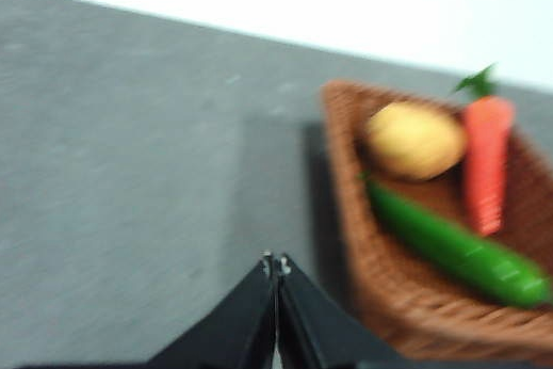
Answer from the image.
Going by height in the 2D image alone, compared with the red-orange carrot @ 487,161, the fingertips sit lower.
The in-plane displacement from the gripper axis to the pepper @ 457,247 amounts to 4.7 in to the right and 3.4 in down.
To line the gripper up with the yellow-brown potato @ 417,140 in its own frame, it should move 4.5 in to the right and 1.7 in down.
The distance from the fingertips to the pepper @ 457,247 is 8.7 in.
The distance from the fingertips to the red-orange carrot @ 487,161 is 13.2 in.
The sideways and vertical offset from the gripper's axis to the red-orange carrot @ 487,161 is 7.0 in to the right and 2.5 in down.
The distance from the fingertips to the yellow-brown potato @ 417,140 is 11.5 in.
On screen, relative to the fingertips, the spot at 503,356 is lower.
